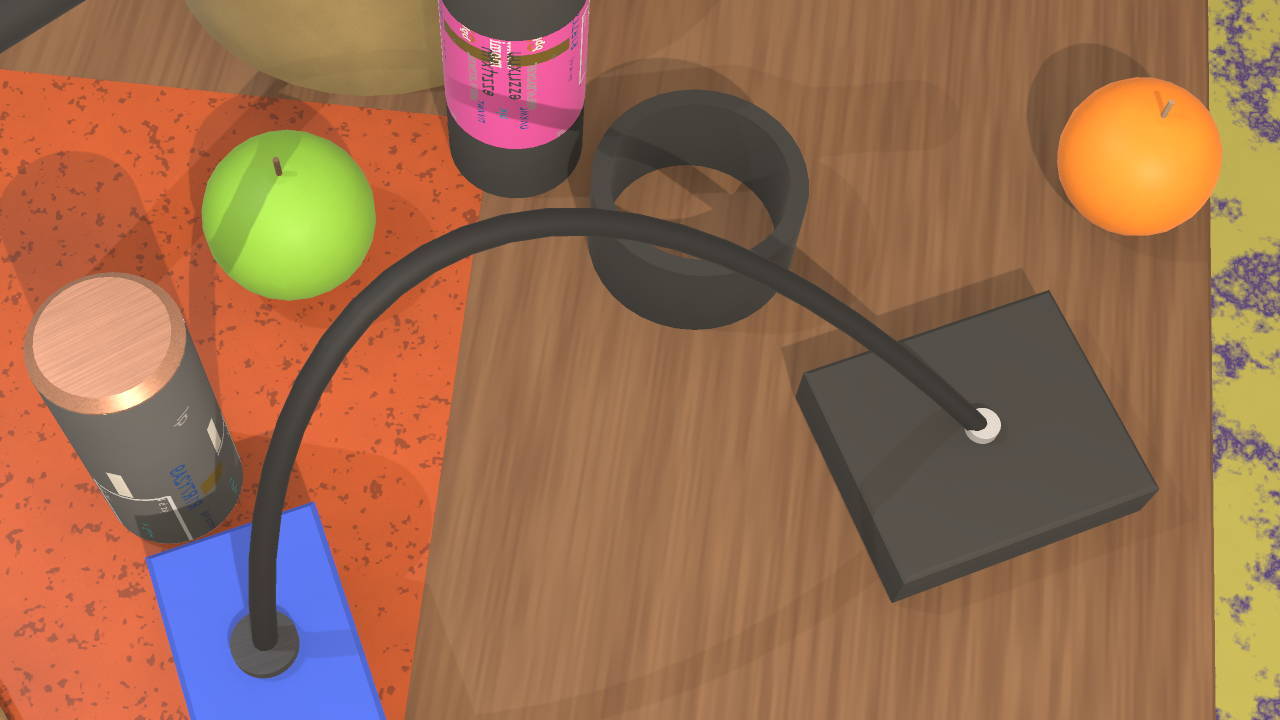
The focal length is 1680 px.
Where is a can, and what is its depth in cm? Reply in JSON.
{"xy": [135, 404], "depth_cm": 55.2}
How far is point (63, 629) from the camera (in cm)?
65.0
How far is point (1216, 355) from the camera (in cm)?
171.9
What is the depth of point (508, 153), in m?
0.71
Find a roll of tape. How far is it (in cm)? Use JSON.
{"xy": [709, 144], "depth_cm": 74.3}
